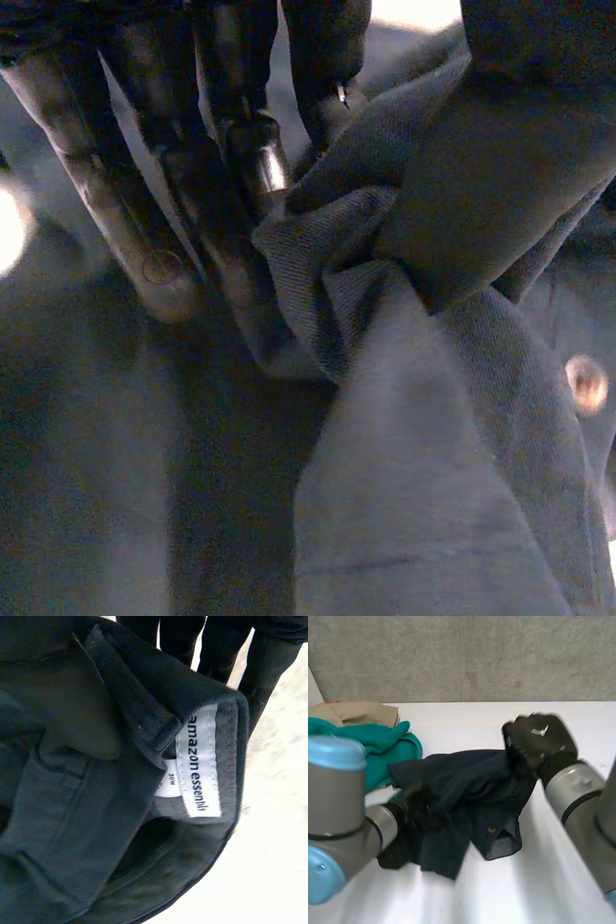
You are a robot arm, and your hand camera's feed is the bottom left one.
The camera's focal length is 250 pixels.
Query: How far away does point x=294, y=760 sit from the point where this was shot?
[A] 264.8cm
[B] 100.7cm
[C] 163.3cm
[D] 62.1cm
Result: D
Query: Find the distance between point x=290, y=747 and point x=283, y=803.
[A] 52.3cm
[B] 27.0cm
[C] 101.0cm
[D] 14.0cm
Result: D
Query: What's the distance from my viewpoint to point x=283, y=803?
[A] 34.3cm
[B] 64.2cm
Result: B
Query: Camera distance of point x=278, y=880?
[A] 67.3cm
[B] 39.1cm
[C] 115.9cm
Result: A
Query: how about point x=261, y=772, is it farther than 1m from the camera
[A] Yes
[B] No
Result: B
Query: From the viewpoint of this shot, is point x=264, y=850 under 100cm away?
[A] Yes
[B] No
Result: A
